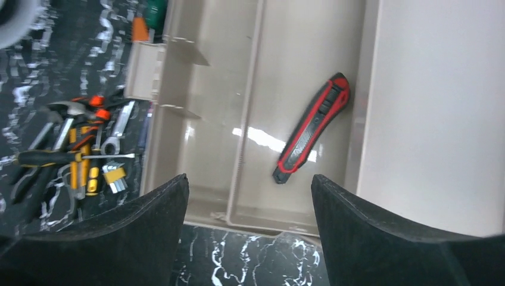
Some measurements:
the red-and-black utility knife at (329, 103) forward offset from the gripper tips along the approach axis = 0.161 metres
the red-and-black utility knife at (329, 103) left/right of gripper = Right
